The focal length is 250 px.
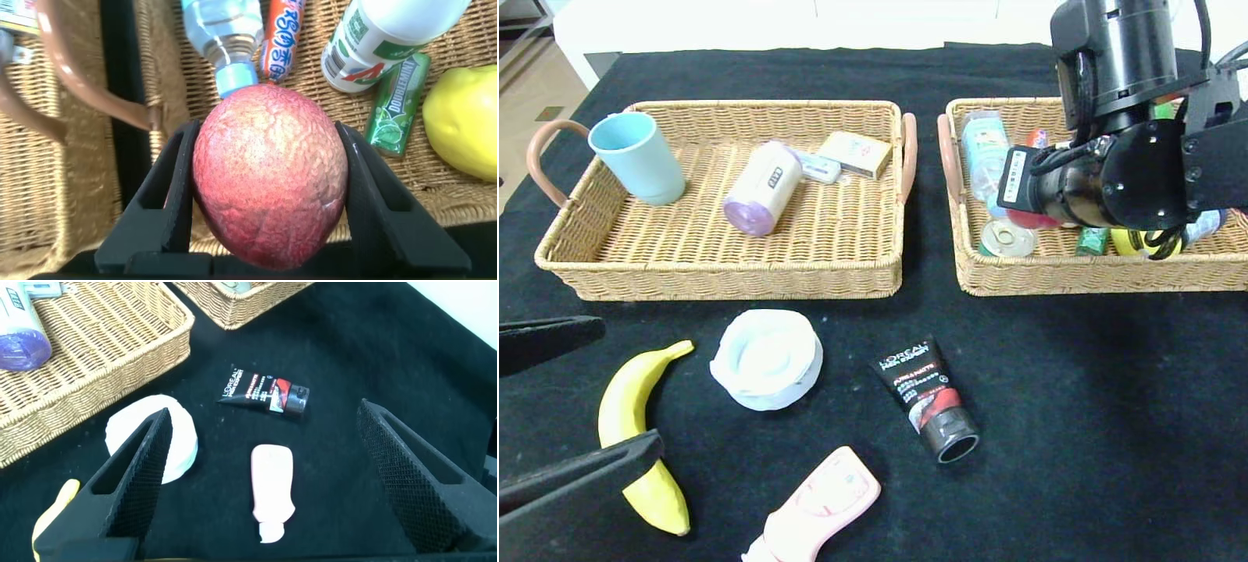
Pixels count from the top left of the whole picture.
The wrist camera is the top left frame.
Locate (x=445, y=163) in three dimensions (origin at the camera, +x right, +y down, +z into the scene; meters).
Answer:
(0.163, 0.016, 0.205)

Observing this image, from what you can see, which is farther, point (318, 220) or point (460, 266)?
point (318, 220)

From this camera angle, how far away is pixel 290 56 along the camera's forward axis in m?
0.20

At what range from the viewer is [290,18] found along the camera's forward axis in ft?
0.66

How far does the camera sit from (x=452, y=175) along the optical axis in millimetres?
203

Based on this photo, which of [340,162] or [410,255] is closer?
[410,255]

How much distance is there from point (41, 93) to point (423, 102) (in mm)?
353

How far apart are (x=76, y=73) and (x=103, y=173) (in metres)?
0.12

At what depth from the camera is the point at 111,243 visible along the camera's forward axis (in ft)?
0.24

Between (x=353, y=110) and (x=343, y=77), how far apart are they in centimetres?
4.2

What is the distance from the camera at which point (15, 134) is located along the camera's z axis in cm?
24.8

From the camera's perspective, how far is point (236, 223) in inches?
3.64

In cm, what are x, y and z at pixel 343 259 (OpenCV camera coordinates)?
(8.1, 9.8, 21.1)

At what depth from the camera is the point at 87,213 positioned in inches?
7.61

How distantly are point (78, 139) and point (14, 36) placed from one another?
15.4 centimetres

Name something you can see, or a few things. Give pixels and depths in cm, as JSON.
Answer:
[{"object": "red mottled fruit", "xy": [267, 175], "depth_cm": 8.8}, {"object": "white bottle", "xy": [373, 38], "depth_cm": 13.5}, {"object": "green gum pack", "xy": [396, 105], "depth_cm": 19.2}, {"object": "lemon", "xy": [466, 121], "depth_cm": 15.8}]

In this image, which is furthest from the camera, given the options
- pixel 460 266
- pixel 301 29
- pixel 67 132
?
pixel 301 29

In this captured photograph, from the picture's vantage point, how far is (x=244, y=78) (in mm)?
188
